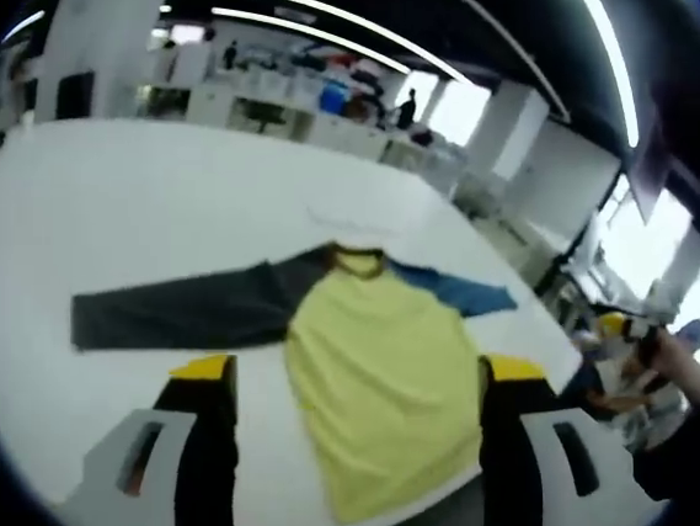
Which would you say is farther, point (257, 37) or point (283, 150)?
point (257, 37)

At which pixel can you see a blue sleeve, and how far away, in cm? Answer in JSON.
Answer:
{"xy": [463, 291], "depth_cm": 57.9}

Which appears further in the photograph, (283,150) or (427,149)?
(427,149)

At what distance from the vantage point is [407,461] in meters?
0.244

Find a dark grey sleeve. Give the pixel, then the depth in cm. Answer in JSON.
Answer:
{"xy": [180, 312], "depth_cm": 28.5}

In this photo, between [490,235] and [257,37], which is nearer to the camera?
[490,235]

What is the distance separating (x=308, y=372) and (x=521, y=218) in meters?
5.257

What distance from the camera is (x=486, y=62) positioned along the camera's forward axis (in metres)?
3.362

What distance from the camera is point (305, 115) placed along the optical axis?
7.744 feet

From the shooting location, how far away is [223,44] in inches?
162.03

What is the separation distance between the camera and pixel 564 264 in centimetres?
82.2

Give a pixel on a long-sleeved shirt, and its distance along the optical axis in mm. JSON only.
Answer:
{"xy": [377, 380], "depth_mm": 328}

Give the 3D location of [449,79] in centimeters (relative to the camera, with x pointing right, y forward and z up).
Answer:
(246.4, 496.4, 450.8)

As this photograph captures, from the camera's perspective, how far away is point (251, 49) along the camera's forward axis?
443.0 centimetres

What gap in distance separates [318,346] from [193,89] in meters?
2.342

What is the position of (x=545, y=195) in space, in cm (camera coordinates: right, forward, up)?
(364.5, 375.4, 120.7)

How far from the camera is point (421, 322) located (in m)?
0.445

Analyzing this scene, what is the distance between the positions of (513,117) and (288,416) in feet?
15.697

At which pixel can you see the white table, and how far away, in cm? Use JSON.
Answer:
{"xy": [137, 195], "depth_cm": 40.2}

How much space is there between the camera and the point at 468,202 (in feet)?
11.289

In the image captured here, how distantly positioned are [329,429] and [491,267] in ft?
2.409
